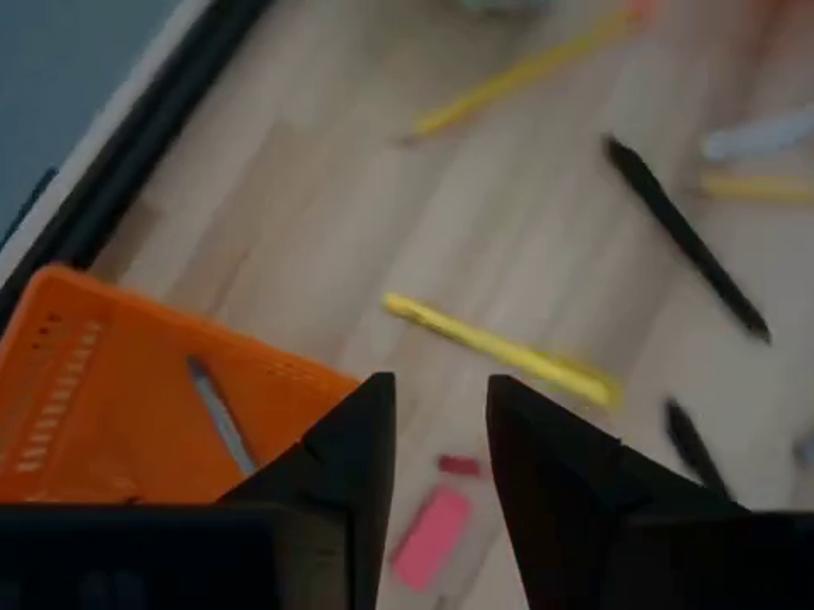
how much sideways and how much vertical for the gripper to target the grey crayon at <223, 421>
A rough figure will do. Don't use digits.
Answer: Left ninety-eight millimetres, down eighty-seven millimetres
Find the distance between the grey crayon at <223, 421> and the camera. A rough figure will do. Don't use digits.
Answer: Two hundred sixty-eight millimetres
